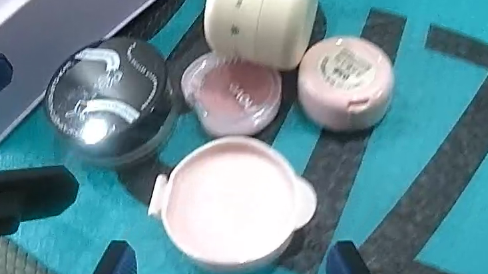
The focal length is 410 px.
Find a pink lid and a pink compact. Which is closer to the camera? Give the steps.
Pink lid: at (232, 205), depth ≈ 16.6 cm
Pink compact: at (235, 97), depth ≈ 20.7 cm
Compare the depths: 16.6 < 20.7
Closer: pink lid
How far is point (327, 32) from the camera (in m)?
0.234
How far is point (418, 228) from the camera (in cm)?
16.7
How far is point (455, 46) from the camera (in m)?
0.215
